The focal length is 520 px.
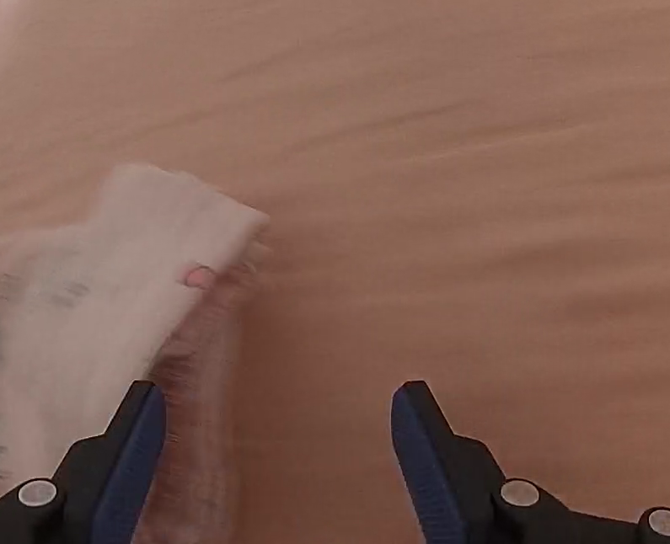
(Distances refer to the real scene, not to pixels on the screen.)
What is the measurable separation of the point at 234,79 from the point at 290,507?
0.164 metres

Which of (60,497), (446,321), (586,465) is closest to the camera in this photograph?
(60,497)

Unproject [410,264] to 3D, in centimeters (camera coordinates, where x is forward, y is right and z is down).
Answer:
(14.9, 2.2, -0.2)

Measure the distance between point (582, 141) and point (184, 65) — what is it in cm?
17.5

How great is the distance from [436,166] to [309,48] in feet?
0.255

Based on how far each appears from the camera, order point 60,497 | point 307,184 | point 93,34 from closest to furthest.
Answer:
point 60,497
point 307,184
point 93,34

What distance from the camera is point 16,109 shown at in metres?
0.294

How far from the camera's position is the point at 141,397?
101 mm

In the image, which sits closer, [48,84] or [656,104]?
[656,104]

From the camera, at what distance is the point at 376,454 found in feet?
0.449

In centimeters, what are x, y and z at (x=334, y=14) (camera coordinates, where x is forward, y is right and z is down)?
(19.0, 0.2, -10.3)

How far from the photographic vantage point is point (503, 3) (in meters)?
0.159

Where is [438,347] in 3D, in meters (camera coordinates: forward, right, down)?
(0.139, 0.028, 0.020)

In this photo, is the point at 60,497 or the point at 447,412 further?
the point at 447,412

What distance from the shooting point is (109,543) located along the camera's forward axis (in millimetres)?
70

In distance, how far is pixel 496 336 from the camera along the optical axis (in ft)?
0.435

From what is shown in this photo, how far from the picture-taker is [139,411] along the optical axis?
9.7 cm

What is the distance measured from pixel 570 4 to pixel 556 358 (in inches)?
4.60

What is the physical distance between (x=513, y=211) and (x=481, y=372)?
0.045m

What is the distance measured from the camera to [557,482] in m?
0.115

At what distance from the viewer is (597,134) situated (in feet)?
0.441

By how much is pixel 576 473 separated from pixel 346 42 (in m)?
0.163

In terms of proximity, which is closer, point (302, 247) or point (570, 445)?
point (570, 445)
